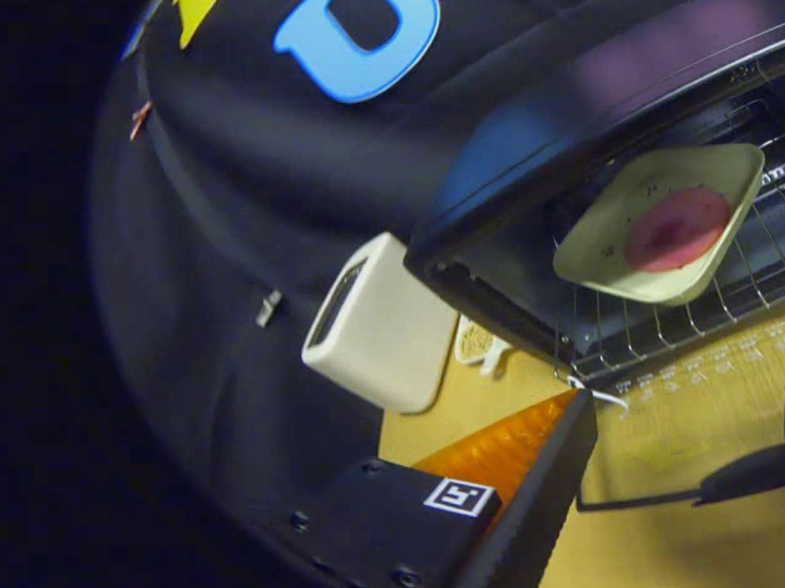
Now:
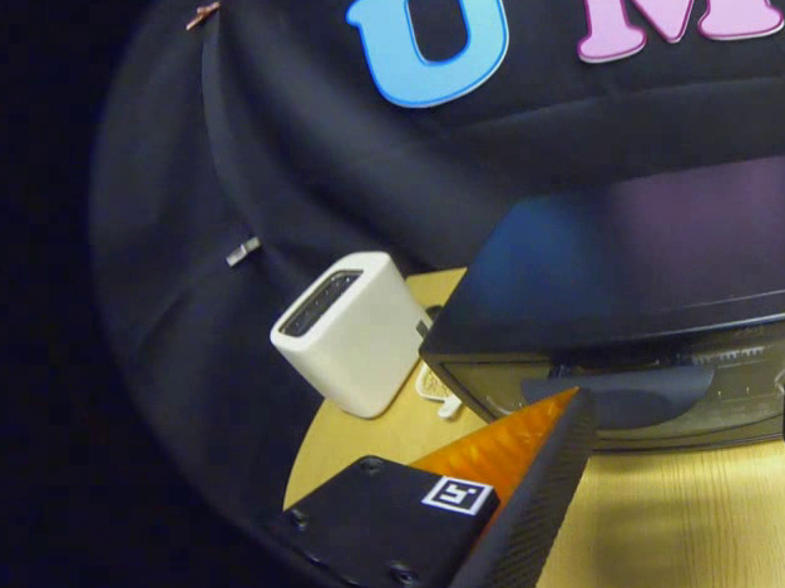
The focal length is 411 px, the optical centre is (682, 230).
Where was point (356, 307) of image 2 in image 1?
[368, 291]
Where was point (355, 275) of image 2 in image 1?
[361, 264]
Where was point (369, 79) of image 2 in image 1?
[318, 91]
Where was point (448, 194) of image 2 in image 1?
[436, 168]
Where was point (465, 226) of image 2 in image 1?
hidden
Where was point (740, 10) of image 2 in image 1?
out of view
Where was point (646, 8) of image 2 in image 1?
out of view
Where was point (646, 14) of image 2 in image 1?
out of view
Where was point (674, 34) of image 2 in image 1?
out of view
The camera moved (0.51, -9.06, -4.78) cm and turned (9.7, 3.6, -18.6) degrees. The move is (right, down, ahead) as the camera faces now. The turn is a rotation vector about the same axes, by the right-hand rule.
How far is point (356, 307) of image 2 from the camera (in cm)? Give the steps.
In image 1: (368, 291)
Lens distortion: too large to triangulate
Depth by eye ≈ 36.7 cm
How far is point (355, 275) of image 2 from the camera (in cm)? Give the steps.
In image 1: (361, 264)
Lens distortion: too large to triangulate
Depth by eye ≈ 41.2 cm
